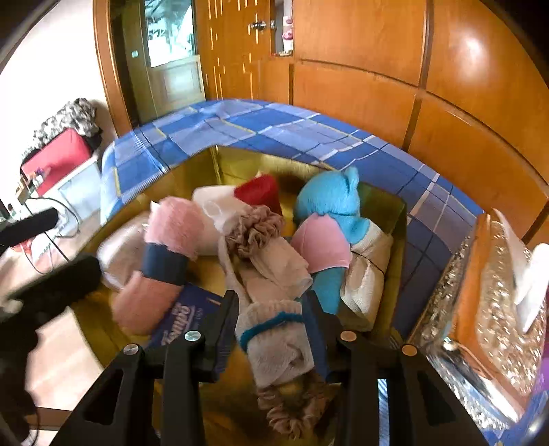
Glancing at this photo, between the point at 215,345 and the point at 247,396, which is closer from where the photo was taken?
the point at 215,345

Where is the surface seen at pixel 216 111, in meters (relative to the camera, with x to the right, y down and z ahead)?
(-0.167, -0.406, 0.566)

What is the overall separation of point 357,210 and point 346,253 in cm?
4.9

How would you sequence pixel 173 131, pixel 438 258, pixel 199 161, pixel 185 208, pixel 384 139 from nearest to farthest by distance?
1. pixel 185 208
2. pixel 438 258
3. pixel 199 161
4. pixel 384 139
5. pixel 173 131

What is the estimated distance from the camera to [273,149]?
369mm

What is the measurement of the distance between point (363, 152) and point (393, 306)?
0.337 m

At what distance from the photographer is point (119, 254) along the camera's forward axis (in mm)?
167

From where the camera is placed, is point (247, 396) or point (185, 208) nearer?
point (247, 396)

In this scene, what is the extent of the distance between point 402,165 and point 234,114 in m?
0.466

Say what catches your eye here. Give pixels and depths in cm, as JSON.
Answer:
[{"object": "grey sock", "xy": [274, 336], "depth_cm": 11.5}]

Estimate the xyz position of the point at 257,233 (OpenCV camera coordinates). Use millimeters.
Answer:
(-9, -5, 166)

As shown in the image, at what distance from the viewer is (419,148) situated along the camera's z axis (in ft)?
1.173

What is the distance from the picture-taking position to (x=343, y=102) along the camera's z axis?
0.448 m

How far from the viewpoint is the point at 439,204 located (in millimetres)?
263

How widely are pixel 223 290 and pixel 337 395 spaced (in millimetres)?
139

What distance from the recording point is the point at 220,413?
4.78 inches

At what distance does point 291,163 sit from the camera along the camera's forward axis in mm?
248

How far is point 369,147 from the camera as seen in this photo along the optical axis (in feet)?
1.233
